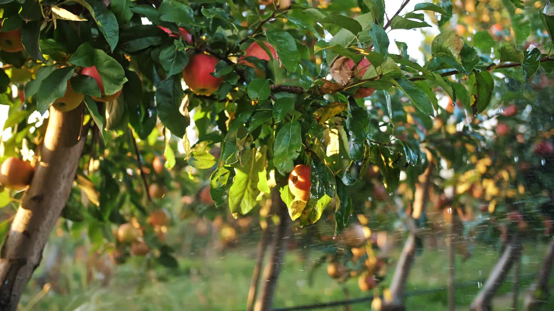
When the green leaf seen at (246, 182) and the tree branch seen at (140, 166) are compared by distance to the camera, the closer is the green leaf.
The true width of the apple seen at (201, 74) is 6.7 centimetres.
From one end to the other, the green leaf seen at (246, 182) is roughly 10.4 centimetres.
